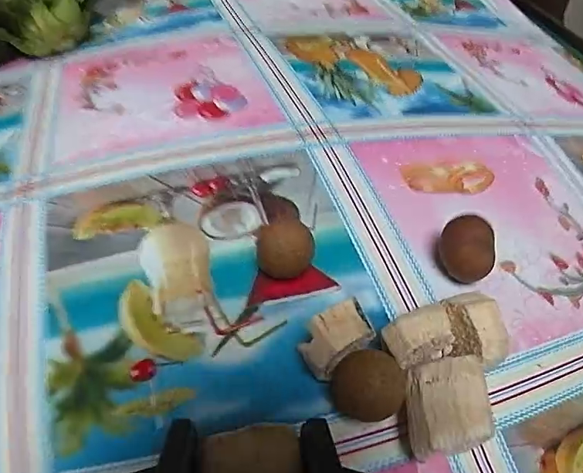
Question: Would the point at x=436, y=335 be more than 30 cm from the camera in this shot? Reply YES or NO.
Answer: NO

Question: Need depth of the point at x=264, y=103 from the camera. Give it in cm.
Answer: 25.6

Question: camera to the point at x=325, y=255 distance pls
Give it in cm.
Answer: 18.3

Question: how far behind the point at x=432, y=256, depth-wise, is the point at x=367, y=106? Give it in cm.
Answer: 7.4

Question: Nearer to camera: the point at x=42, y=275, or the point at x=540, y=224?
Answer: point at x=42, y=275

